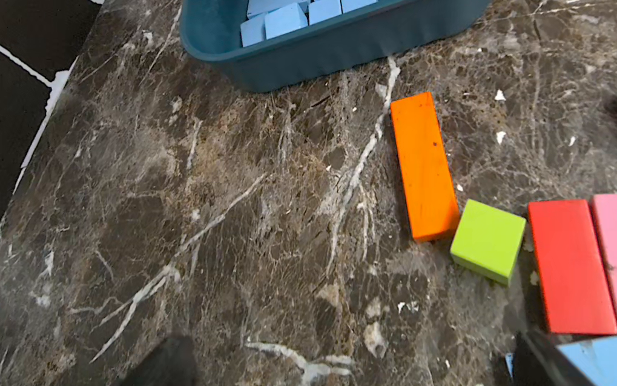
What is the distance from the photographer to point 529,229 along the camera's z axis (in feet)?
0.742

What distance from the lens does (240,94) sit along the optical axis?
1.152 feet

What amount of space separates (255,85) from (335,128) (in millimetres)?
73

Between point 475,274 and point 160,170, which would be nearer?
point 475,274

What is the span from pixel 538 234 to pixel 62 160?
1.359 feet

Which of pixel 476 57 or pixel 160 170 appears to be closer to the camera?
pixel 476 57

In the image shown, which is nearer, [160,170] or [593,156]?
[593,156]

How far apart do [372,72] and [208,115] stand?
14.8 cm

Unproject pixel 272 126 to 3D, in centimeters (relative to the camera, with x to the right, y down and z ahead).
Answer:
(-2.8, -5.1, 32.6)

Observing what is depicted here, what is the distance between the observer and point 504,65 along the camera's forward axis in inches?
10.20

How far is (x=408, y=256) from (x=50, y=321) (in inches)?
11.06

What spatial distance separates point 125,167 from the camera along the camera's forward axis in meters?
0.379

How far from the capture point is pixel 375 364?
242mm

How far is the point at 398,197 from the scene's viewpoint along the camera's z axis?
0.265 meters

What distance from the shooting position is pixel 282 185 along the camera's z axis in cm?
30.4

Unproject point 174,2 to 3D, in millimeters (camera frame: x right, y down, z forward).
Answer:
(-147, -197, 437)

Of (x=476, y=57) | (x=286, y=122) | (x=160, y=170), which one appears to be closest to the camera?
(x=476, y=57)

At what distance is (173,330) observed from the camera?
30.4 centimetres

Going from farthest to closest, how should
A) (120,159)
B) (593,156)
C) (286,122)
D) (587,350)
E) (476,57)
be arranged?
(120,159)
(286,122)
(476,57)
(593,156)
(587,350)

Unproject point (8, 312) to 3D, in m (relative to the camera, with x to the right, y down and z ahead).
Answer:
(-0.240, 0.086, 0.375)

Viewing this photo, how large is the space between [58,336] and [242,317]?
0.157 metres

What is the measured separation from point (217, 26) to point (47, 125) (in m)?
0.230

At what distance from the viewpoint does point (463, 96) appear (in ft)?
0.872
